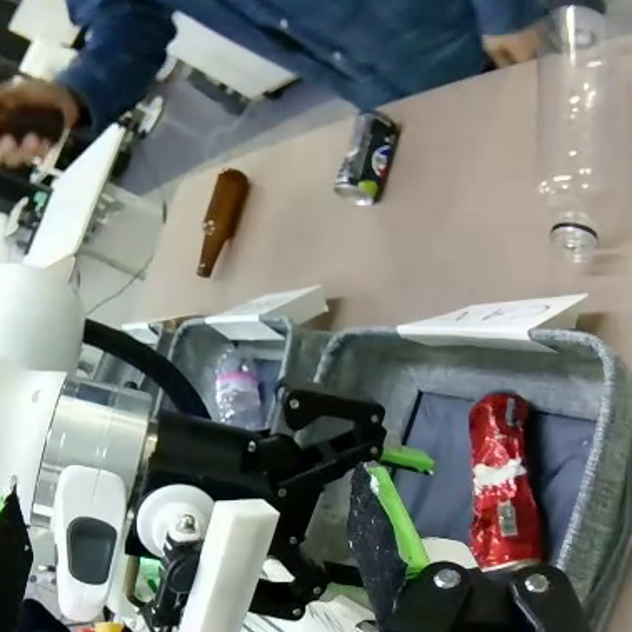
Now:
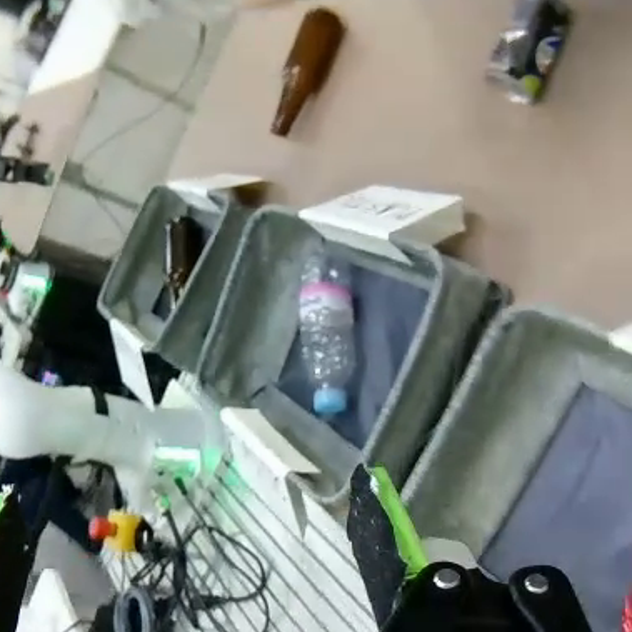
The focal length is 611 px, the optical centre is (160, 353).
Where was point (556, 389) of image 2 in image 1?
[400, 401]
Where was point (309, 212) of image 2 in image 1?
[213, 318]
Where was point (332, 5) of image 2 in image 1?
[238, 165]
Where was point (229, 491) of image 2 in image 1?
hidden
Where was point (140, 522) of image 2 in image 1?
[122, 629]
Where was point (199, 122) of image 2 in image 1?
[149, 282]
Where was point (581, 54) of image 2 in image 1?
[406, 155]
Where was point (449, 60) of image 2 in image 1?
[320, 188]
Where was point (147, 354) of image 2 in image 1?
hidden
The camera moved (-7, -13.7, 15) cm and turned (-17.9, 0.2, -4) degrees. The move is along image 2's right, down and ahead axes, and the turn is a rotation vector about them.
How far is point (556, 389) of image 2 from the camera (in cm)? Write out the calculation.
In image 1: (400, 401)
Lens distortion: too large to triangulate
Depth ≈ 38.5 cm
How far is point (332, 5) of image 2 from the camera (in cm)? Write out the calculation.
In image 1: (238, 165)
Lens distortion: too large to triangulate
Depth ≈ 77.5 cm
